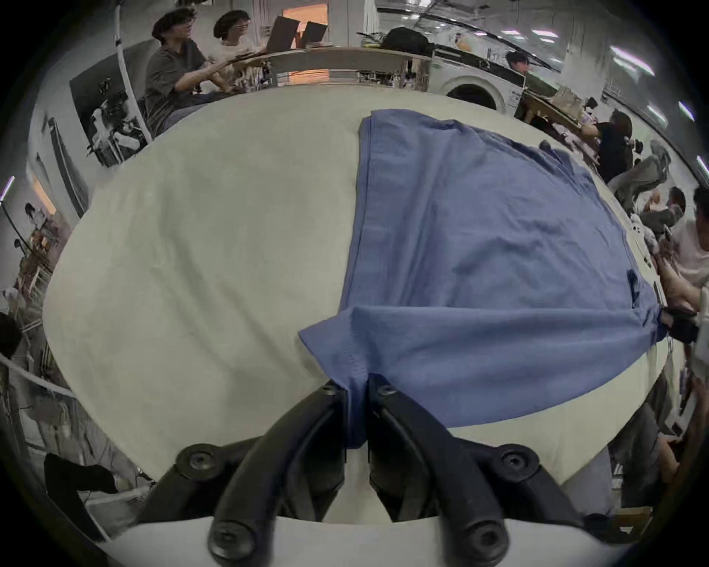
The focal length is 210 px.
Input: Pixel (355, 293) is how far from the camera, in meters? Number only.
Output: 0.16
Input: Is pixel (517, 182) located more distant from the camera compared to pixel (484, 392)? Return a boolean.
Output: True
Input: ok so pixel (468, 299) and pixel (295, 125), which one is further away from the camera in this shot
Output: pixel (295, 125)
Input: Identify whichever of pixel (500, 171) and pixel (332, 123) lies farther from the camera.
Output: pixel (332, 123)
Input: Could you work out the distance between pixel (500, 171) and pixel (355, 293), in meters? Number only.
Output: 0.25
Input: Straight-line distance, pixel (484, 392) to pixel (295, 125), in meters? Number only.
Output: 0.43
